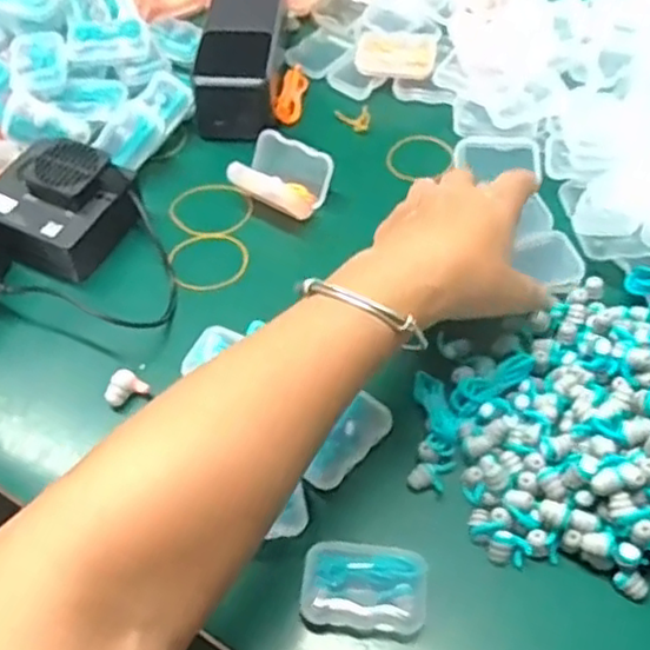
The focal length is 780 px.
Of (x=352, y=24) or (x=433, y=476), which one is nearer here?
(x=433, y=476)

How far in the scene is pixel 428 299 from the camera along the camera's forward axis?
0.35 metres

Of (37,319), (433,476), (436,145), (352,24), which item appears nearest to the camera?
(433,476)

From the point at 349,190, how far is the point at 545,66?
0.522 feet

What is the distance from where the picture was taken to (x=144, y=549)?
0.24m

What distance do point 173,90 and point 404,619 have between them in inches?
14.64

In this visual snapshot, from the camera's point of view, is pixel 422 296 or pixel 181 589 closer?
pixel 181 589

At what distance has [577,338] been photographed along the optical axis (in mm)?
427

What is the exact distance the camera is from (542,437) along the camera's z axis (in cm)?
36.7

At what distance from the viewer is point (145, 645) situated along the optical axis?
242 millimetres

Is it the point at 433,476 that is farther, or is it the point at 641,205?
the point at 641,205

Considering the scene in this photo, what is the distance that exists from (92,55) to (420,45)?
22.8 cm

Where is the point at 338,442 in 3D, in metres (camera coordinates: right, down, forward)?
(0.007, 0.059, 0.391)

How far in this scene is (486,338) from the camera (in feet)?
1.44

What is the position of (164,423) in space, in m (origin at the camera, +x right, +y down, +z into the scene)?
(-0.056, 0.034, 0.271)

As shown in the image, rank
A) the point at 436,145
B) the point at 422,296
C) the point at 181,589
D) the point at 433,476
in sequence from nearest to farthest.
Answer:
the point at 181,589 < the point at 422,296 < the point at 433,476 < the point at 436,145

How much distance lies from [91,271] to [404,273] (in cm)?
21.5

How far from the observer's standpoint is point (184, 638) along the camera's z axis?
0.854ft

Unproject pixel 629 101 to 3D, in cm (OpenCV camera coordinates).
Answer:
(19.5, -14.3, 50.5)

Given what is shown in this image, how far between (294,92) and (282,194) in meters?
0.12

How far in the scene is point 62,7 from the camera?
0.54 m

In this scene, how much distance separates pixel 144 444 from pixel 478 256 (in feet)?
0.61

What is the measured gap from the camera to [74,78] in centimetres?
52.1
